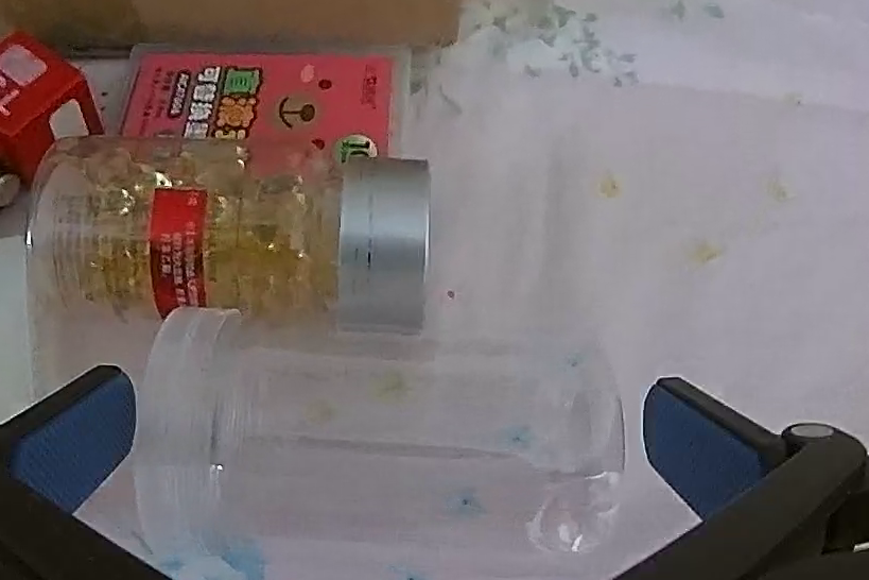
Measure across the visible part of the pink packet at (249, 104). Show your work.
True size ≈ 7.8 cm
Edges: (127, 103), (392, 107)
Size in the image = √((392 − 127)² + (107 − 103)²) = 265 px
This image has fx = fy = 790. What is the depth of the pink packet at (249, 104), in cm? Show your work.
Depth = focal length × true size ÷ size in the image = 790 × 7.8 ÷ 265 = 23.3 cm
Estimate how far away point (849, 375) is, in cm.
18.7
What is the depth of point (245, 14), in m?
0.224
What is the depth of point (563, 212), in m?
0.214
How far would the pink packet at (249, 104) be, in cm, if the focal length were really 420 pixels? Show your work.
Depth = focal length × true size ÷ size in the image = 420 × 7.8 ÷ 265 = 12.4 cm
